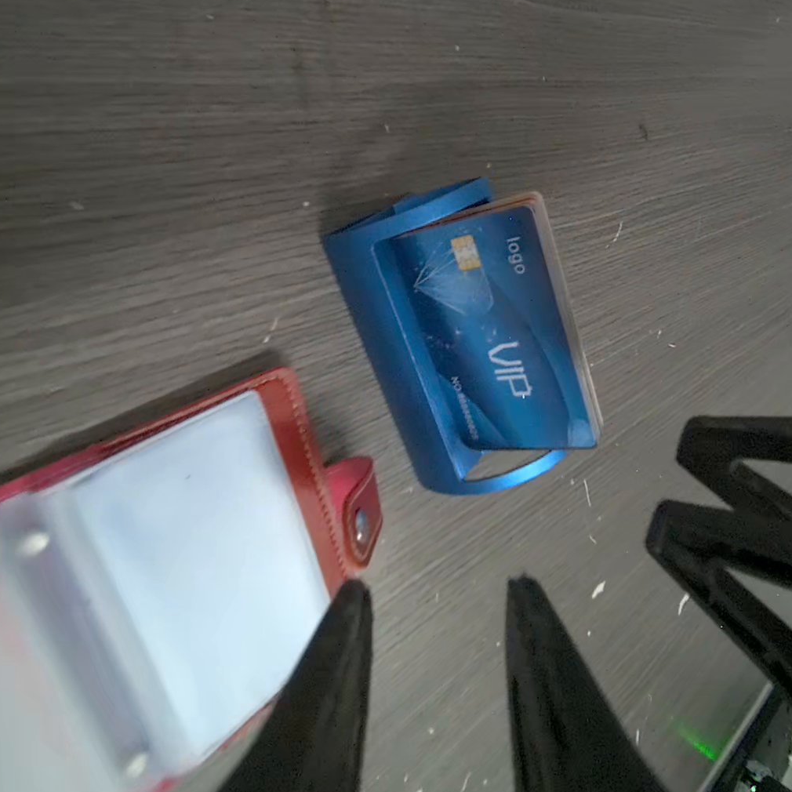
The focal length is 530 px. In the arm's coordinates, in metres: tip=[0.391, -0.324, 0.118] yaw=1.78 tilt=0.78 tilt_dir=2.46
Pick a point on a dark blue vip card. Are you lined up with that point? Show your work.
Dark blue vip card: at (476, 266)
Where the gripper would land if lowered straight down: (244, 487)
Offset right in the picture: about 0.067 m
Offset up in the picture: about 0.066 m
Picture right, in the arm's axes = (cos(yaw), sin(yaw)) = (cos(1.78), sin(1.78)) = (-0.208, 0.978)
Picture up, in the arm's axes = (-sin(yaw), cos(yaw)) = (-0.978, -0.208)
Move = offset right * picture right + offset up * picture up = 0.067 * (-0.208, 0.978) + 0.066 * (-0.978, -0.208) = (-0.078, 0.052) m
Goal = tip + move = (0.391, -0.324) + (-0.078, 0.052) = (0.313, -0.272) m
Length of the move = sqrt((-0.078)^2 + 0.052^2) = 0.094 m
Lined up (within 0.02 m)? 0.094 >= 0.02, so no
